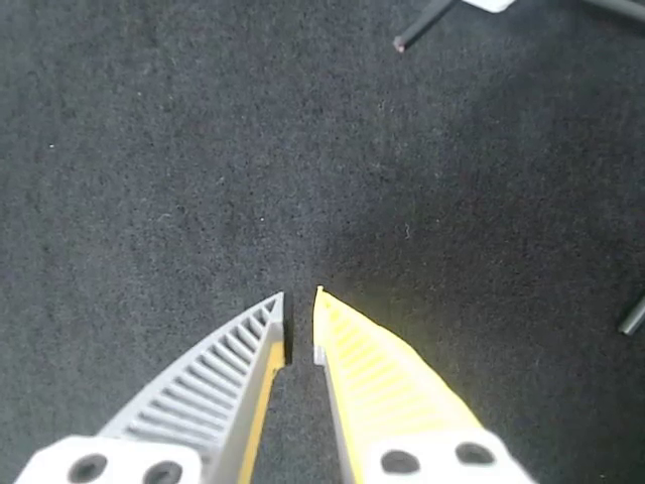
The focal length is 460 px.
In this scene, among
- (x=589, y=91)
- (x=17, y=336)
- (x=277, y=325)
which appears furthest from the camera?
(x=17, y=336)

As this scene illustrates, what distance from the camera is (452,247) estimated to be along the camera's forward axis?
144mm

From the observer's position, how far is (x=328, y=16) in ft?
0.468

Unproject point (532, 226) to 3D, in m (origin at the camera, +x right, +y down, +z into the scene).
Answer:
(0.068, -0.003, 0.141)

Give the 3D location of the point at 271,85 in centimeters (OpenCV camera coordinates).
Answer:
(-1.3, -4.8, 14.5)

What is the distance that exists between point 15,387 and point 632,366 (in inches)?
8.03

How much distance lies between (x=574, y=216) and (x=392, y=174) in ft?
0.185

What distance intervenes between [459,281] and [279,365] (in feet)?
0.211

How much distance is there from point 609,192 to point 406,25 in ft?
0.260

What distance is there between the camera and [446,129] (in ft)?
0.465

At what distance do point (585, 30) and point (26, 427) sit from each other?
0.734 feet

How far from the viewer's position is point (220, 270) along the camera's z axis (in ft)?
0.495

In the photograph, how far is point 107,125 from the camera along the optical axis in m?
0.151

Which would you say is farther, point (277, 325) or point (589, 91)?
point (589, 91)

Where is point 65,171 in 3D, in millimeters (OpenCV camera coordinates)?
(-82, -21, 153)

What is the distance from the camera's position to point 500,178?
141 millimetres

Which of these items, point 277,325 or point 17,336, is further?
point 17,336

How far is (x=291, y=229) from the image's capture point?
0.486 feet

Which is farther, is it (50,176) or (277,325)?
(50,176)

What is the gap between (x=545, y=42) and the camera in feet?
0.452

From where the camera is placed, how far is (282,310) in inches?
4.68

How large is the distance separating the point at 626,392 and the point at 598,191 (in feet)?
0.208

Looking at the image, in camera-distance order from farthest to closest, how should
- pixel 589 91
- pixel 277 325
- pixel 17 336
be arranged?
pixel 17 336 → pixel 589 91 → pixel 277 325
